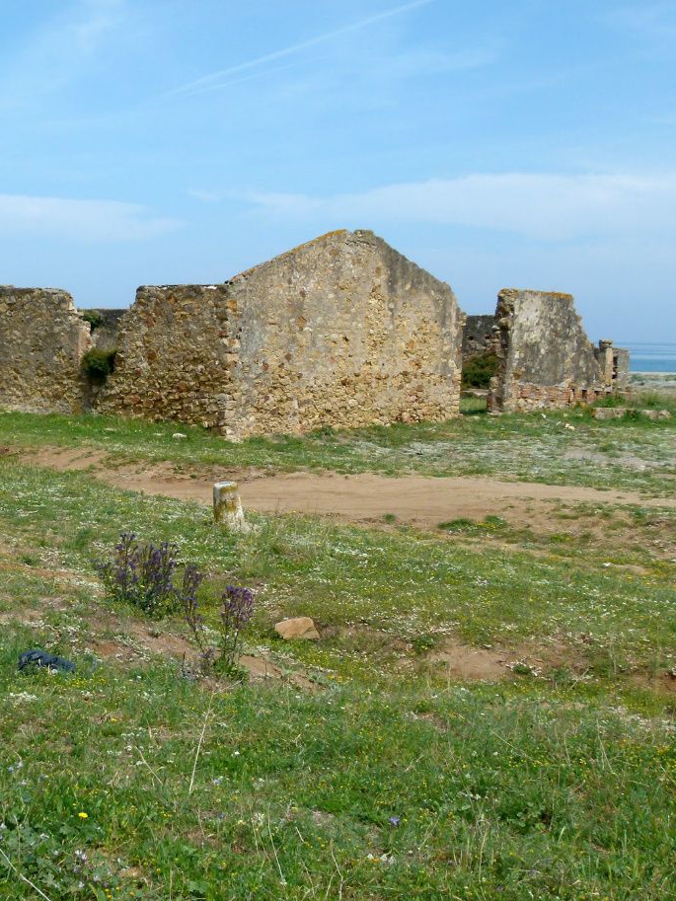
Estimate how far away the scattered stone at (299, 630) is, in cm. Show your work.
Opposite edges: (274, 630), (316, 628)
True size: about 31.7 cm
Size in the image = sqrt((316 - 274)^2 + (630 - 628)^2) = 42 px
Focal length: about 1100 px
Distance = focal length * true size / size in the image = 1100 * 31.7 / 42 = 830.2 cm
